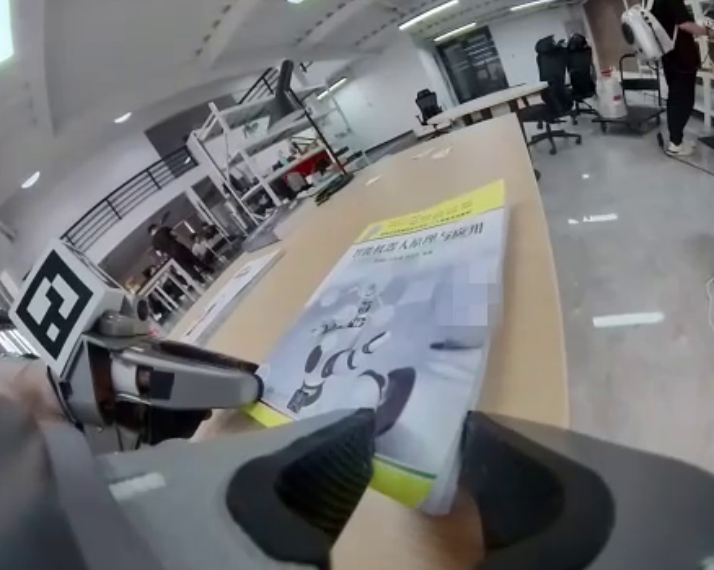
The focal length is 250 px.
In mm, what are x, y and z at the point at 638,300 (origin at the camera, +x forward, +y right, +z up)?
(568, 1061, -49)

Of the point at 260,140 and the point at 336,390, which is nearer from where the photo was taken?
the point at 336,390

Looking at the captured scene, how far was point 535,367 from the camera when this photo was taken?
97mm

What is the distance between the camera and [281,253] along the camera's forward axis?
0.56 m

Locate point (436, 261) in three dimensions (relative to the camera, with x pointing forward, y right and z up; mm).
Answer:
(186, 61, 19)

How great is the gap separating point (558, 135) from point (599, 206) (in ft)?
4.89

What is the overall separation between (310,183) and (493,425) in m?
3.65

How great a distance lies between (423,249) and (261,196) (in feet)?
18.58

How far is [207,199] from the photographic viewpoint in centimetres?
733.6

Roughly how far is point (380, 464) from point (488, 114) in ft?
6.54

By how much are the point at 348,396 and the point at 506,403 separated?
0.285 ft

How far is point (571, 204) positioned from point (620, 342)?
1071 millimetres

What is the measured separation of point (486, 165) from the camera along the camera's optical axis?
0.33 metres

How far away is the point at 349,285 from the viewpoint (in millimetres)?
234

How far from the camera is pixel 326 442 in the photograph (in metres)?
0.08

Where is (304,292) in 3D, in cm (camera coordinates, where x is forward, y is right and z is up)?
(32.9, -6.9, -0.9)

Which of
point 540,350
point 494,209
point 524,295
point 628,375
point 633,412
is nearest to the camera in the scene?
point 540,350

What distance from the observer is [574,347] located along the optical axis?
645 millimetres

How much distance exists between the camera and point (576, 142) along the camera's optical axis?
1.74m

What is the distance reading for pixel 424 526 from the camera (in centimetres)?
7.9

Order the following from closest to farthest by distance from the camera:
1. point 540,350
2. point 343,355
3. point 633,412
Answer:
point 540,350, point 343,355, point 633,412

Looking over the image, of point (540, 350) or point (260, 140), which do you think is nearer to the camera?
point (540, 350)

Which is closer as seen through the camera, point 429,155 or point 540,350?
point 540,350
